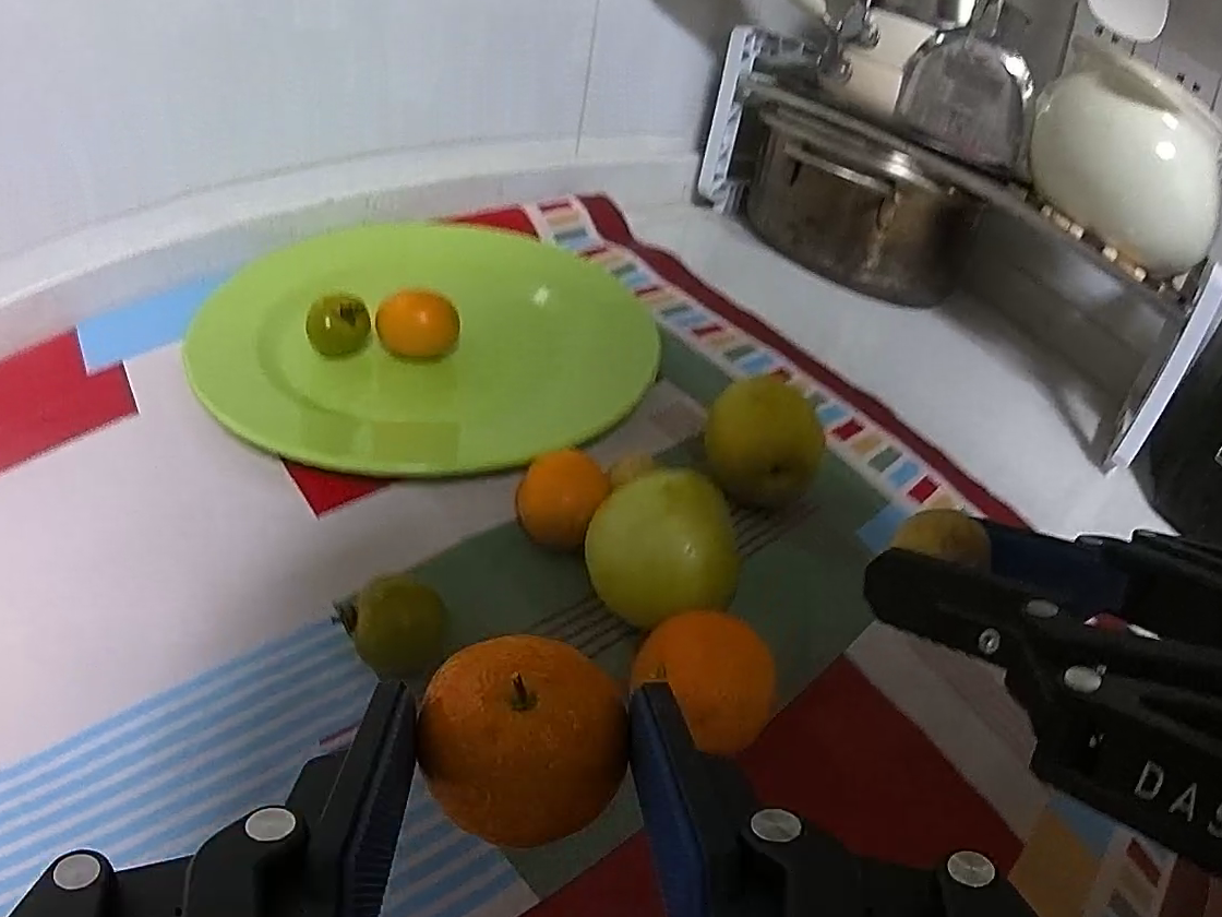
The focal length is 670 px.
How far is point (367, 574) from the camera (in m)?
0.218
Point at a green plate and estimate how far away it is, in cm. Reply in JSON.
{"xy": [530, 409], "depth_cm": 27.3}
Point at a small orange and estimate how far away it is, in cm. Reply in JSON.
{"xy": [418, 322], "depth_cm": 28.1}
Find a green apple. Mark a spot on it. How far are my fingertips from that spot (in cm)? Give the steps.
Where the fingertips would meet: at (520, 702), depth ≈ 13.1 cm
Green apple: at (662, 543), depth ≈ 18.4 cm
Ahead = object depth - fingertip depth = 18.4 - 13.1 = 5.3 cm
Right of the fingertips ≈ 4.0 cm
Down from the fingertips ≈ -3.1 cm
Total distance = √(ahead² + right² + down²) = √(5.3² + 4.0² + (-3.1)²) = 7.3 cm
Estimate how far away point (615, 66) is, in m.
0.404
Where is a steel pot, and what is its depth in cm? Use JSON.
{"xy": [857, 224], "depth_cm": 40.3}
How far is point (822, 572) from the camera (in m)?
0.239
